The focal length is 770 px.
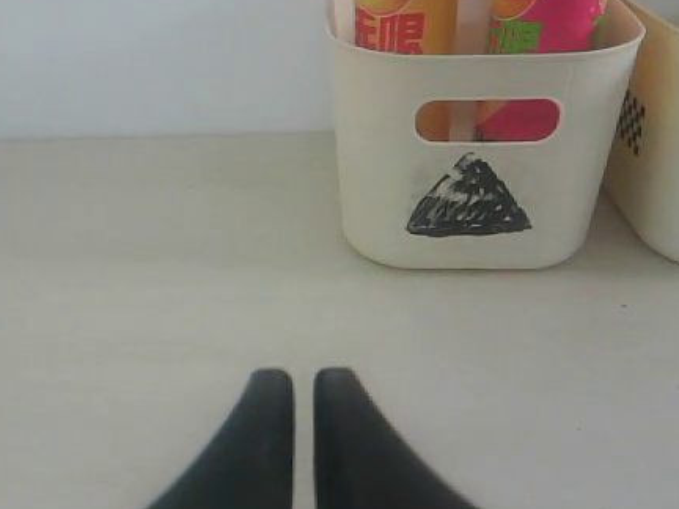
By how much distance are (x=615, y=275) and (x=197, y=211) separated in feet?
0.949

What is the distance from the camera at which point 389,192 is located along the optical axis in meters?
0.460

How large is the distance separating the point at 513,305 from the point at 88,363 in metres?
0.247

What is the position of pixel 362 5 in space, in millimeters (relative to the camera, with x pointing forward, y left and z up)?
(485, -14, 156)

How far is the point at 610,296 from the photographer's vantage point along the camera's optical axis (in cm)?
47.5

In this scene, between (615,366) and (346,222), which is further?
(346,222)

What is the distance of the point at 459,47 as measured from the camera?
2.125 ft

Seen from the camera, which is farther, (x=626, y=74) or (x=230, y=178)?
(x=230, y=178)

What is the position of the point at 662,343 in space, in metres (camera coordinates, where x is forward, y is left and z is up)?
(0.438, -0.177, -0.049)

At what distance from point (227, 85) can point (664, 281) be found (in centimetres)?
37.9

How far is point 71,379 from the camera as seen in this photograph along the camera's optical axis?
0.411m

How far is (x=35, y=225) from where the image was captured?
1.802 ft

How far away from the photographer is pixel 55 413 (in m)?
0.389

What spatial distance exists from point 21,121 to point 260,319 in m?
0.354

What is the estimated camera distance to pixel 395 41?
1.582 feet

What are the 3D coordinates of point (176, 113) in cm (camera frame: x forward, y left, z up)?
(67.3, 14.3, 12.4)

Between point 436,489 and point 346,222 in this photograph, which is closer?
point 436,489

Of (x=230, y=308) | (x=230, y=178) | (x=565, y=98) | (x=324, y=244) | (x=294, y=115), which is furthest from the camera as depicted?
(x=294, y=115)

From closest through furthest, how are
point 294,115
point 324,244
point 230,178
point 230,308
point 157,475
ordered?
1. point 157,475
2. point 230,308
3. point 324,244
4. point 230,178
5. point 294,115

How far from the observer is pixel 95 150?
2.167 ft

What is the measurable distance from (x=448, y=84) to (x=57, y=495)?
279 mm

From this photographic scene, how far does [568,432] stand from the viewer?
1.248 feet

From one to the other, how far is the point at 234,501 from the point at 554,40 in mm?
436
